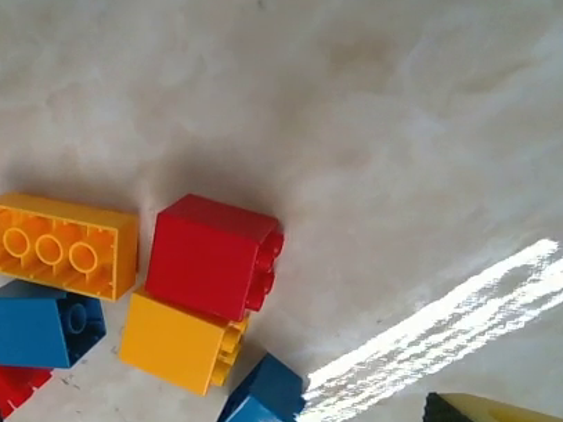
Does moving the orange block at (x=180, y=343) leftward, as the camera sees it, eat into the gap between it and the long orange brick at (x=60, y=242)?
yes
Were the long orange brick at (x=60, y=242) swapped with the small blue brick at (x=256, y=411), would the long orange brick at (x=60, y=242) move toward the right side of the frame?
yes
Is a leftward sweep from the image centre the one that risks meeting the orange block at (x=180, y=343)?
yes
